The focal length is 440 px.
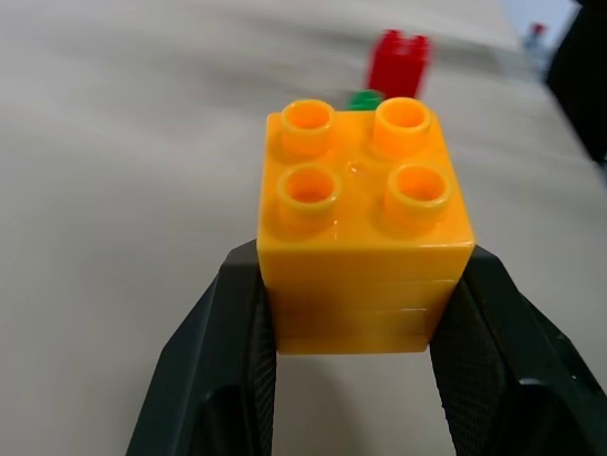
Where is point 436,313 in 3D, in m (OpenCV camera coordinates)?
(0.024, 0.016, 0.080)

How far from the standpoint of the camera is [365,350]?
0.301 ft

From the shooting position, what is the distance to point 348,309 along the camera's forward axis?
7.9cm

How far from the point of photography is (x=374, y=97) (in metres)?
0.226

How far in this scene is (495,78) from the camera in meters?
0.324

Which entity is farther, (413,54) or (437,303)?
(413,54)

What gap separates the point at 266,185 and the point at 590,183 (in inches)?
8.36

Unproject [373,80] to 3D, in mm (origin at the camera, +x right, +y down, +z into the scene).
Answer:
(38, -80, 236)

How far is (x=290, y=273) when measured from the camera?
7.2 cm

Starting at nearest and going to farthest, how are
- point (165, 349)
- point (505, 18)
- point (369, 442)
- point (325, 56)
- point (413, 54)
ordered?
1. point (165, 349)
2. point (369, 442)
3. point (413, 54)
4. point (325, 56)
5. point (505, 18)

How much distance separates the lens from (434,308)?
78 millimetres

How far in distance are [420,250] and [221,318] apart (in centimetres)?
3.2

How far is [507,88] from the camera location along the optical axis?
31.0 centimetres

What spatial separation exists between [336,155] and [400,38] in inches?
7.45

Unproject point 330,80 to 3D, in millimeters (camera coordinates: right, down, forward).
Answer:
(17, -94, 278)

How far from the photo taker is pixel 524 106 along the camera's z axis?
0.946ft

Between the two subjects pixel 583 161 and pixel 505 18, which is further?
pixel 505 18

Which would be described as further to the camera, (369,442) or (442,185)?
(369,442)

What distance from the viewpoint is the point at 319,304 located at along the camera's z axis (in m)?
0.078

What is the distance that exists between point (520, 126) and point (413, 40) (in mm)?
86

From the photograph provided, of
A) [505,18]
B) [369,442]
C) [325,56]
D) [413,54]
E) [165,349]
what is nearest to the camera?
[165,349]
